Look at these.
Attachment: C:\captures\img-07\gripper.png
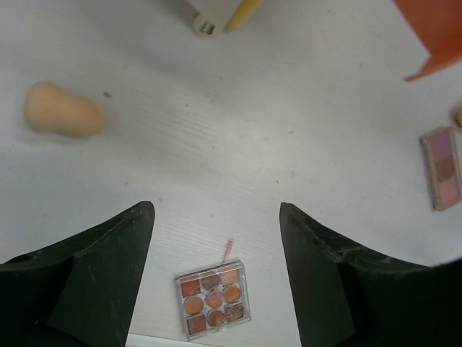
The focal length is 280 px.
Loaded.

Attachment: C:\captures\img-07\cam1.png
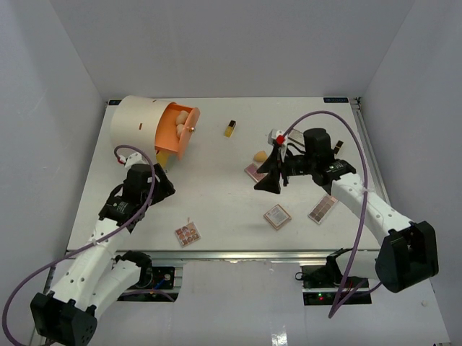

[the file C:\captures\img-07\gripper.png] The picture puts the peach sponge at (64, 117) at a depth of 212 millimetres.
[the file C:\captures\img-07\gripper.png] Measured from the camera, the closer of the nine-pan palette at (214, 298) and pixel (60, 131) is pixel (60, 131).
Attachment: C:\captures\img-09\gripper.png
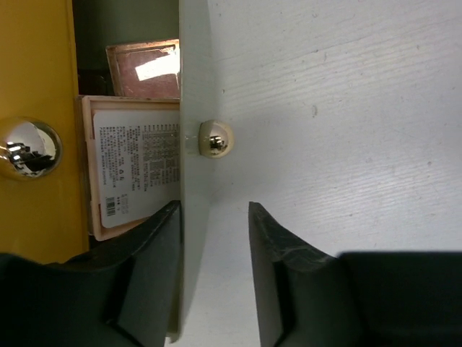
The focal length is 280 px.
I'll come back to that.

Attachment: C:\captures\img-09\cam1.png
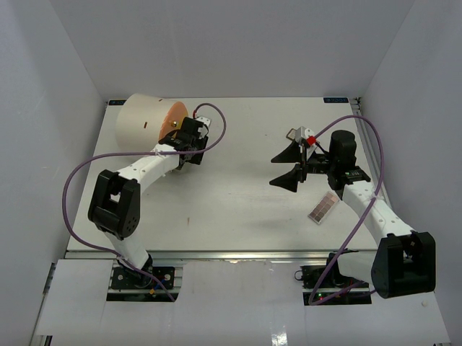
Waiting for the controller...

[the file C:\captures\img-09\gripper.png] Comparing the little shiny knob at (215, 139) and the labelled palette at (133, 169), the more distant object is the little shiny knob.
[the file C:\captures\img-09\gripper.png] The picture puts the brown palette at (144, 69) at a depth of 188 millimetres.
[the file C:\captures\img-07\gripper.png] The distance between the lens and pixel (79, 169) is 248 millimetres.
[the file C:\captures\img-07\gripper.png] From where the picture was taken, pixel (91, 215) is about 254 millimetres away.
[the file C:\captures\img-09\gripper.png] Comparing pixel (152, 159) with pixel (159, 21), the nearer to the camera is pixel (152, 159).
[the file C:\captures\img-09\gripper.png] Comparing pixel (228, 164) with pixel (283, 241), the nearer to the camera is pixel (283, 241).
